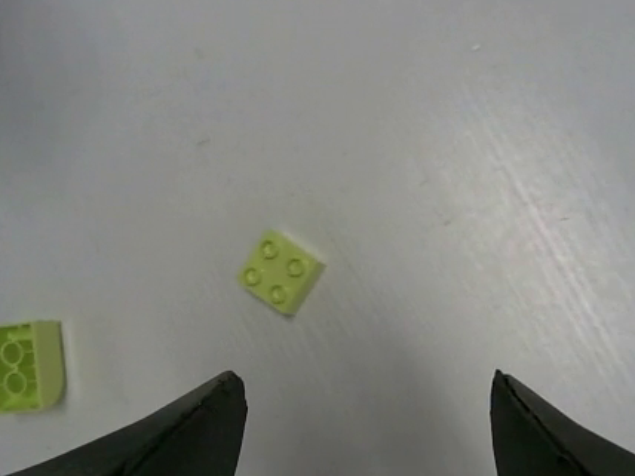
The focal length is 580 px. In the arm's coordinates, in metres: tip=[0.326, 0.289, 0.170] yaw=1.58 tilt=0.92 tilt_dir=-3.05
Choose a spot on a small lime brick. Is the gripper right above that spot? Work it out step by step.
Small lime brick: at (282, 273)
Spot straight below the gripper: (412, 362)
Error right in the image ≈ -0.064 m
Error up in the image ≈ 0.044 m
Image right, in the arm's axes = (cos(yaw), sin(yaw)) = (cos(1.58), sin(1.58)) = (-0.009, 1.000)
Image up, in the arm's axes = (-sin(yaw), cos(yaw)) = (-1.000, -0.009)
Move = error right * image right + error up * image up = -0.064 * (-0.009, 1.000) + 0.044 * (-1.000, -0.009) = (-0.043, -0.064) m
Target = tip + move = (0.326, 0.289) + (-0.043, -0.064) = (0.283, 0.225) m
Distance to move = sqrt((-0.043)^2 + (-0.064)^2) = 0.077 m
Lined up (within 0.02 m)? 0.077 >= 0.02, so no
